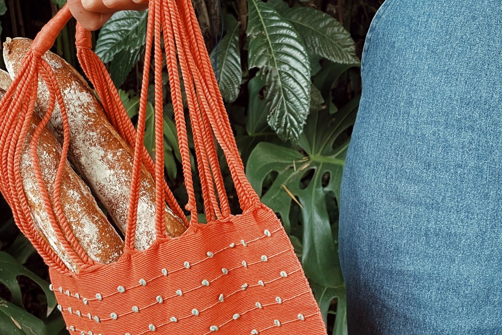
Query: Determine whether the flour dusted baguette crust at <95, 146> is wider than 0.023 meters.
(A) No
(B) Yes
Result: B
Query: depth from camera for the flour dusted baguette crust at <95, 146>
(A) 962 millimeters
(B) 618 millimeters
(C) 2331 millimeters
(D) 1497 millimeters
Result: A
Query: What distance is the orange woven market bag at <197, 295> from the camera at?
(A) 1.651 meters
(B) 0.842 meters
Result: B
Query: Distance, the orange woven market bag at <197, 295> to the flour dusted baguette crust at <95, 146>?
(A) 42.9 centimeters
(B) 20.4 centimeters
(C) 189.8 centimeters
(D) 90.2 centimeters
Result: B
